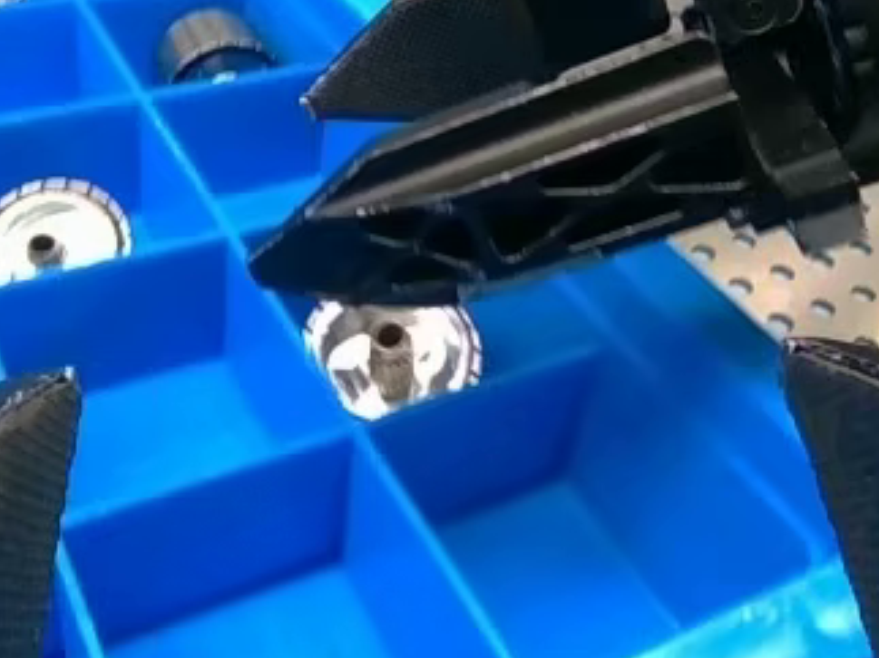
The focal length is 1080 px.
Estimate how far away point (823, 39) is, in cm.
14.1
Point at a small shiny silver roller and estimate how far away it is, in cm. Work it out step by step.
Pixel: (208, 44)
Endpoints: (158, 48), (258, 42)
Apparent size = sqrt((258 - 158)^2 + (48 - 42)^2) = 100 px
True size: about 2.6 cm
Depth = focal length * true size / apparent size = 1080 * 2.6 / 100 = 28.1 cm
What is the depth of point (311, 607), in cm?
18.9
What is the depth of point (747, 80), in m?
0.141
